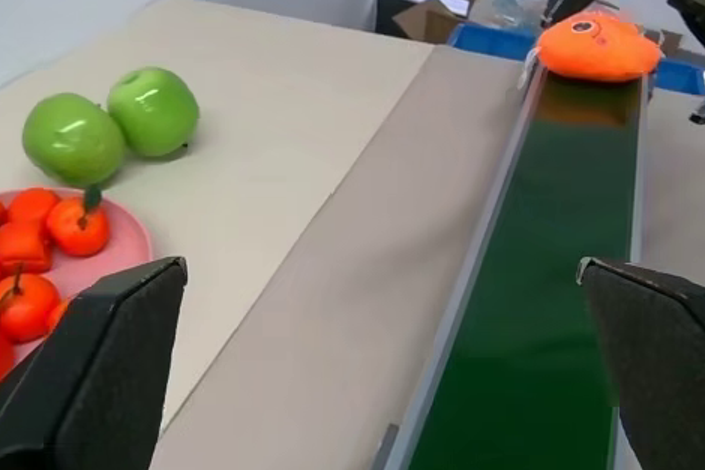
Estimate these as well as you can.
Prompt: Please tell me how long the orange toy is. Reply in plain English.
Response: close to 4.3 inches

